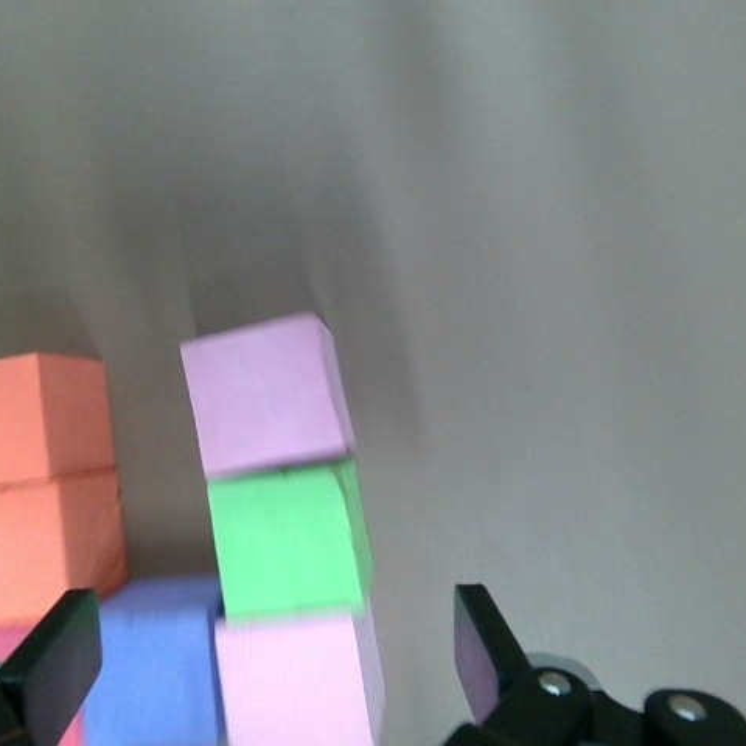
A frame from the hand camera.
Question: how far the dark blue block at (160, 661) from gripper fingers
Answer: 12.0 centimetres.

